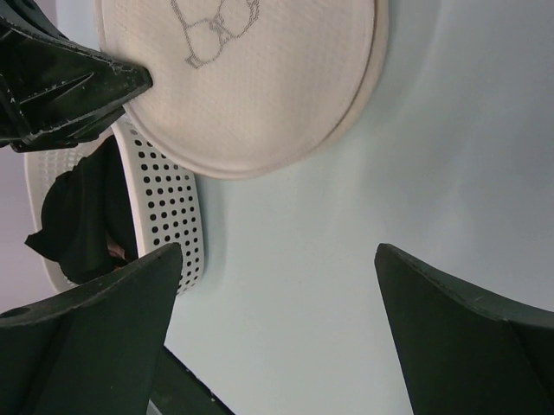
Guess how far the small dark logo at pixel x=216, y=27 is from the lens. 7.6 inches.
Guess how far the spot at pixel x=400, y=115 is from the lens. 8.5 inches.
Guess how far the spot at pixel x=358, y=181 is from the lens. 9.6 inches.
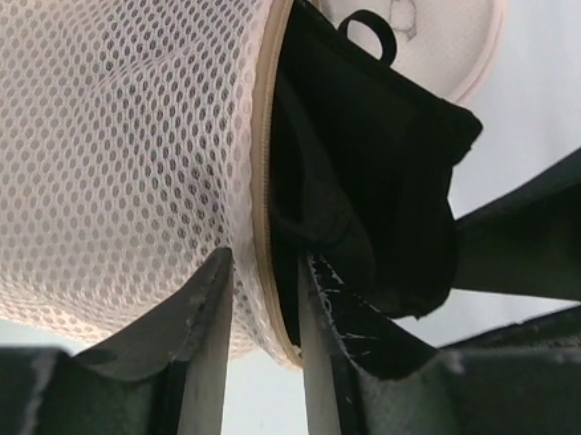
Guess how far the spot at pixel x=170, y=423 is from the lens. 2.4 inches.
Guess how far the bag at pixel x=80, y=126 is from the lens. 6.6 inches.
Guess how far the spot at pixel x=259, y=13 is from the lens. 5.9 inches.
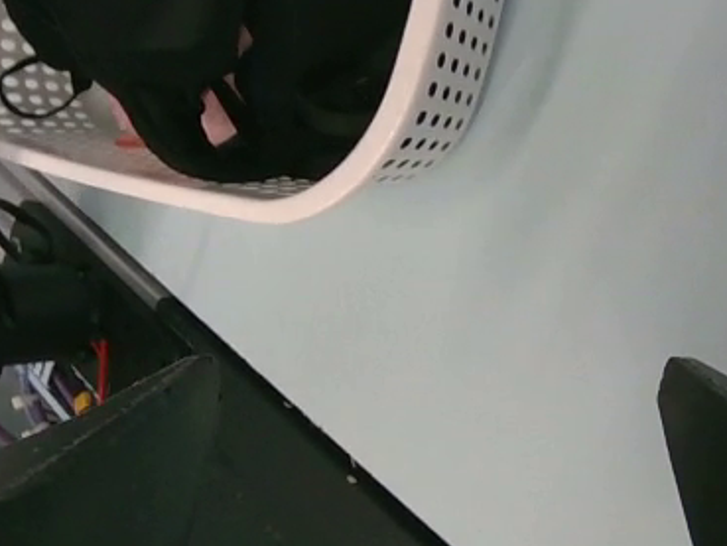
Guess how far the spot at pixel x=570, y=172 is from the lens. 12.7 inches.
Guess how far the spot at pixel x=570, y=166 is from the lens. 12.7 inches.
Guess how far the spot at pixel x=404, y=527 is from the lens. 14.7 inches.
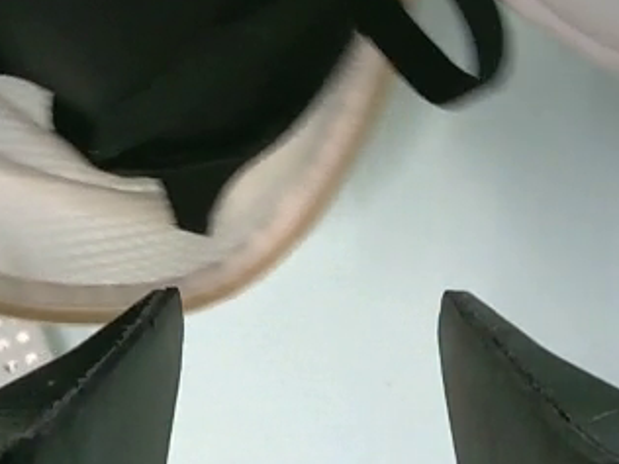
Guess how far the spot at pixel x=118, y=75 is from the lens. 7.6 inches.
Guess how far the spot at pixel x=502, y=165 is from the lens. 7.9 inches.
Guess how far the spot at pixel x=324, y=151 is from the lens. 7.9 inches.
